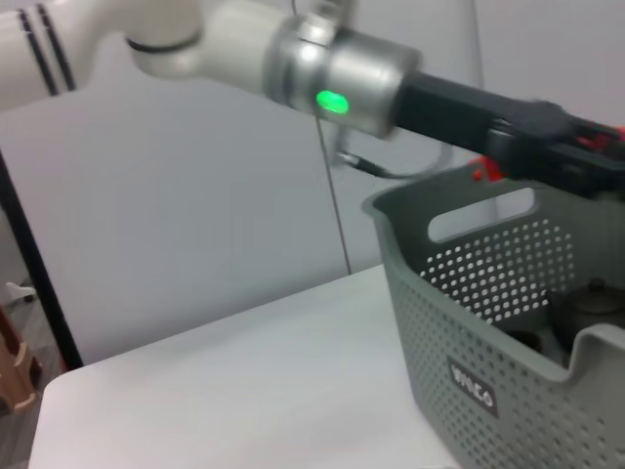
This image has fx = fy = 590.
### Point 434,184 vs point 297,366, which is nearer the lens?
Point 434,184.

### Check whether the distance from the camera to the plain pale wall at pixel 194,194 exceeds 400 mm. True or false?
True.

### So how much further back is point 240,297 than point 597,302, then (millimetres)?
302 mm.

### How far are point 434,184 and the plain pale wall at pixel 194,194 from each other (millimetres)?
371 mm.

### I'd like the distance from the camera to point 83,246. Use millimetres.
768 mm.

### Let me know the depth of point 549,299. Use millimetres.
576 mm.

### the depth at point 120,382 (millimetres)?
701 mm.

